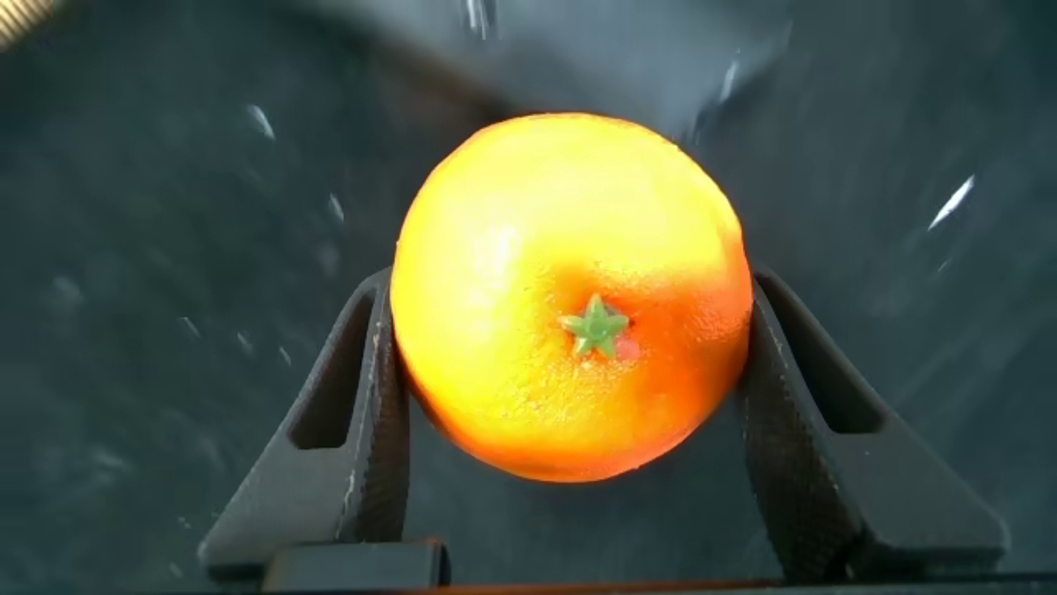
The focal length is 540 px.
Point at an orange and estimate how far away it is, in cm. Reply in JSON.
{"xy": [570, 291], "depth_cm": 8.2}
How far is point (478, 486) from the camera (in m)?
0.187
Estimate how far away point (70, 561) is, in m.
0.168
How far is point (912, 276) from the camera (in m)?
0.211
